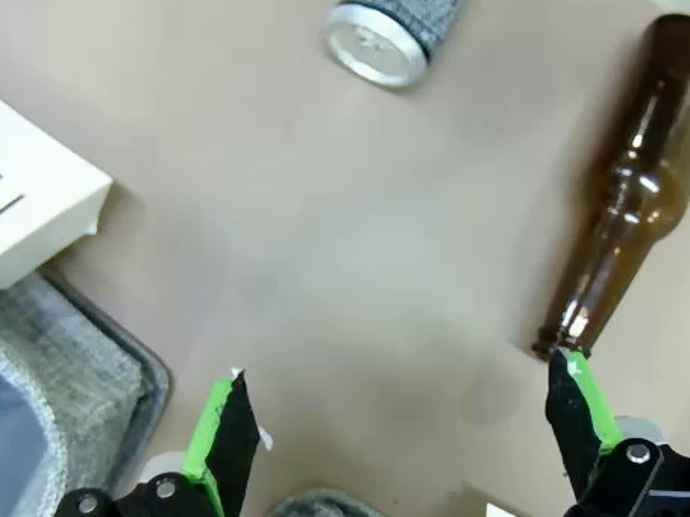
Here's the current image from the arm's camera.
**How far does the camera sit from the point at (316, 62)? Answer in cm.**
It's roughly 26.1 cm from the lens.

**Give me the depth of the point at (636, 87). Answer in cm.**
Depth: 23.9 cm.

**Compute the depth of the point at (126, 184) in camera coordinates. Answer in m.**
Depth: 0.251 m.

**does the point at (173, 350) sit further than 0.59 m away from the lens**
No

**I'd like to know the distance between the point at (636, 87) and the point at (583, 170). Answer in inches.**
It comes to 2.0 in.

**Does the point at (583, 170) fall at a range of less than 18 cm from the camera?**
No

